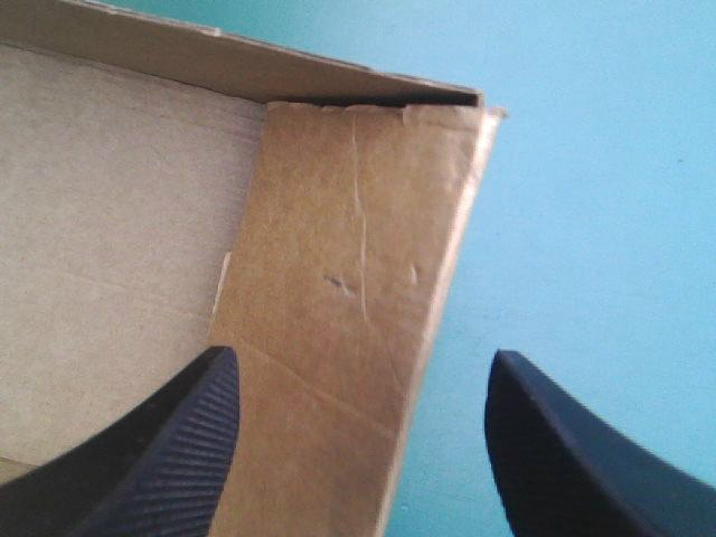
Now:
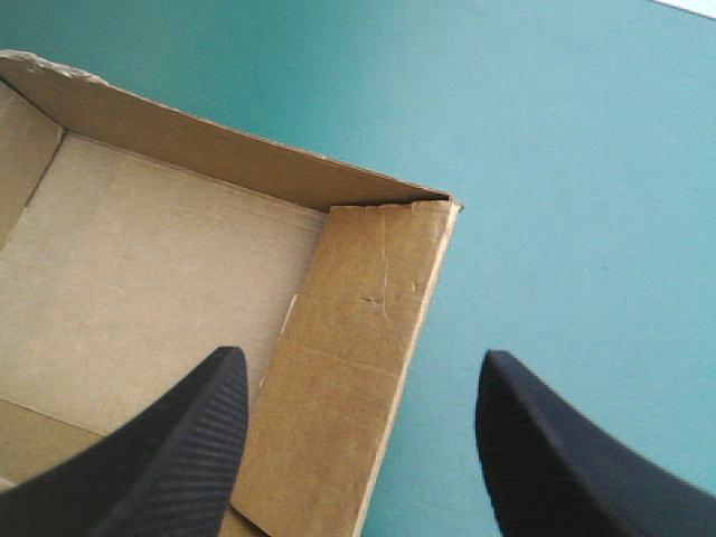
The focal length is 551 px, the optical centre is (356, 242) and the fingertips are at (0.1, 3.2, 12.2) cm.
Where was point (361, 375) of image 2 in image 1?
[334, 416]
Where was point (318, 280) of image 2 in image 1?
[258, 233]
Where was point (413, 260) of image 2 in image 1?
[410, 221]
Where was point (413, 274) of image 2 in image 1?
[411, 250]
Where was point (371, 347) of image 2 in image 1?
[346, 371]
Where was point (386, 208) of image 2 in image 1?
[358, 113]
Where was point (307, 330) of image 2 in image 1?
[247, 316]
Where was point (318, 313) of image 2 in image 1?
[261, 291]
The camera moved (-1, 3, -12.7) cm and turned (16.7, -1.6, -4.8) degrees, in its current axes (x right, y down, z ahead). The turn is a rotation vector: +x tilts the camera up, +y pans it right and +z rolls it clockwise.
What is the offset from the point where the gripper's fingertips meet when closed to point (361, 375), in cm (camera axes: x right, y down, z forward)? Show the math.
Match in image 1: (334, 416)
Lens distortion: small
With the camera's turn undone = (334, 416) rotated by (-16.7, 1.6, 4.8) degrees = (323, 614)
Disparity in y = 614 - 375 = 239 px
Pixels from centre = 614 - 242 = 372 px
Depth = (focal length * move down - pixels from centre * move ahead) / disparity = (551 * 3 - 372 * (-12.7)) / 239 = (1653 - (-4724.4)) / 239 = 6377.4 / 239 = 26.7 cm
Right of the camera = (x - centre x) * depth / focal length = (361 - 356) * 26.7 / 551 = 0.2 cm
Down from the camera = (y - centre y) * depth / focal length = (375 - 242) * 26.7 / 551 = 6.4 cm
From the fingertips = (right, down, depth) - fingertips = (0.2, 6.4, 26.7) - (0.1, 3.2, 12.2) = (0.1, 3.2, 14.5) cm
Between the fingers? no
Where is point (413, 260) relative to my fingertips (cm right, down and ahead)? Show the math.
Match in image 1: (410, 221)
Lens distortion: small
With the camera's turn undone = (410, 221) rotated by (-16.7, 1.6, 4.8) degrees = (422, 390)
Disparity in y = 390 - 260 = 130 px
Pixels from centre = 390 - 242 = 148 px
Depth = (focal length * move down - pixels from centre * move ahead) / disparity = (551 * 3 - 148 * (-12.7)) / 130 = (1653 - (-1879.6)) / 130 = 3532.6 / 130 = 27.2 cm
Right of the camera = (x - centre x) * depth / focal length = (413 - 356) * 27.2 / 551 = 2.8 cm
Down from the camera = (y - centre y) * depth / focal length = (260 - 242) * 27.2 / 551 = 0.9 cm
From the fingertips = (right, down, depth) - fingertips = (2.8, 0.9, 27.2) - (0.1, 3.2, 12.2) = (2.7, -2.3, 15.0) cm
Between the fingers? no
